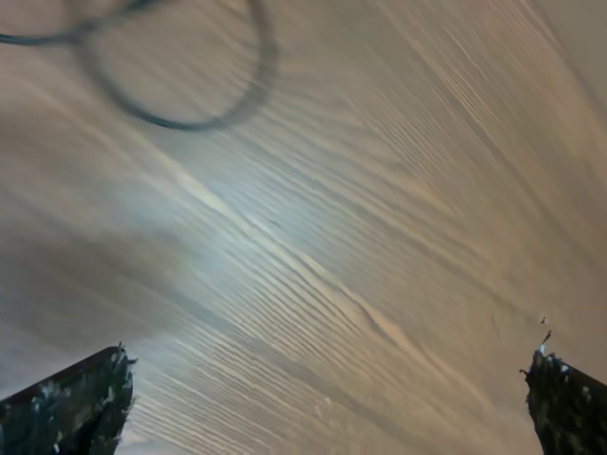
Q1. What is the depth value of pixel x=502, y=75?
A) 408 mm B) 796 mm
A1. A

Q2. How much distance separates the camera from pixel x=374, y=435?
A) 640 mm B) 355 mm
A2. B

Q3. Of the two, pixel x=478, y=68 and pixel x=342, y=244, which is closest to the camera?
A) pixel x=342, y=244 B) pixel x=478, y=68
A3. A

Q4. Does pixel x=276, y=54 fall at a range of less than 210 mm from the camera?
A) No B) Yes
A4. A

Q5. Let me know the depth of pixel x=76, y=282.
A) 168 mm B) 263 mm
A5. B

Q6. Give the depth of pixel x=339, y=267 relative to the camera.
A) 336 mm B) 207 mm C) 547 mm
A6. A

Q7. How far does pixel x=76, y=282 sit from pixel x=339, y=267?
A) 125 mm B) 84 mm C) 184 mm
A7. C

